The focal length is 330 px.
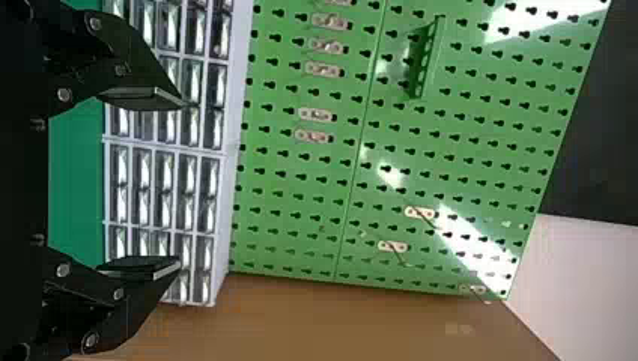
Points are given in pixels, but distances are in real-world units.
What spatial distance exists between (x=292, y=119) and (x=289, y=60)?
0.127 meters

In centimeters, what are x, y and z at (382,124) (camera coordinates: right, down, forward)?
(14.5, -13.8, 75.6)

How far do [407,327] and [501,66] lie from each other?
64.1 cm

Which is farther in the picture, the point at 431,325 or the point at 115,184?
the point at 431,325

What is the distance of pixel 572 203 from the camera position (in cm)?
92.0

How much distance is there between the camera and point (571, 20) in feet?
2.389

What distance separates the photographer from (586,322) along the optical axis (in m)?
1.071

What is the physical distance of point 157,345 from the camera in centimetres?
60.8

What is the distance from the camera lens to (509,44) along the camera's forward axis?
721mm

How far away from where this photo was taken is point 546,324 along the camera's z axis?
1065 millimetres

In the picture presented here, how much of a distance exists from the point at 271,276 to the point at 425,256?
1.367ft

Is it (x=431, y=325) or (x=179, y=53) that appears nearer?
(x=179, y=53)

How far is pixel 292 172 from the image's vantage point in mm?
778

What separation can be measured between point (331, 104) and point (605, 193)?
0.832 meters

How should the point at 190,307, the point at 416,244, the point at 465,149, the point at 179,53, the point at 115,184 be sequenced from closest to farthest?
the point at 179,53 → the point at 115,184 → the point at 190,307 → the point at 465,149 → the point at 416,244

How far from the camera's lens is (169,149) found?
1.994 ft

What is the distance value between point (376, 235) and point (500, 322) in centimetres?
39.5

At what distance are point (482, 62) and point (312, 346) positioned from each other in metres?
0.721

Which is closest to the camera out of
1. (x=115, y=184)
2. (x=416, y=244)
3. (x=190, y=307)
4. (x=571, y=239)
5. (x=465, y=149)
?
(x=115, y=184)

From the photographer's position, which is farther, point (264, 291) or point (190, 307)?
point (264, 291)

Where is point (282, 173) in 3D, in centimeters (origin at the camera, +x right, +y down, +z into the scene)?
(-9.4, -2.4, 79.8)

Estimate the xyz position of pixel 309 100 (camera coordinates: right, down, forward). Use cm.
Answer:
(-2.6, -18.9, 73.5)

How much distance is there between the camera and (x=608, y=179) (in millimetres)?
903
